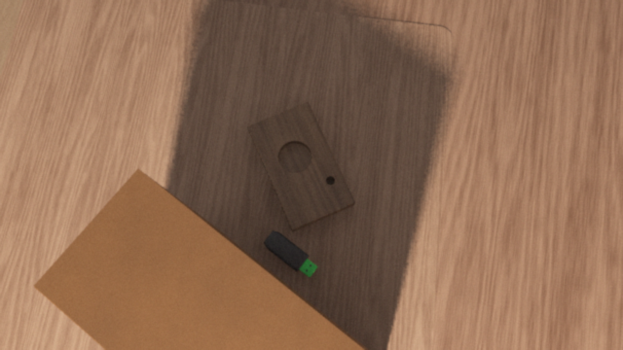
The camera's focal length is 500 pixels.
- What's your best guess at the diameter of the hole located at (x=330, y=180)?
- 0.008 m
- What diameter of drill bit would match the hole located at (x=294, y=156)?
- 0.031 m
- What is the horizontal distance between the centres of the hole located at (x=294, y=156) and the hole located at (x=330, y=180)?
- 0.039 m
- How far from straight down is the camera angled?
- 14°
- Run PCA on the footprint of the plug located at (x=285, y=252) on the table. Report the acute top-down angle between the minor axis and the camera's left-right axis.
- 54°
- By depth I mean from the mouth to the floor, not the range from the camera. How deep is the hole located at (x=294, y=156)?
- 0.009 m
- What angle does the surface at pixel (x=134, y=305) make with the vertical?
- 90°
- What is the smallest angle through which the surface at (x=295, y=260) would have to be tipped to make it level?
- 1°
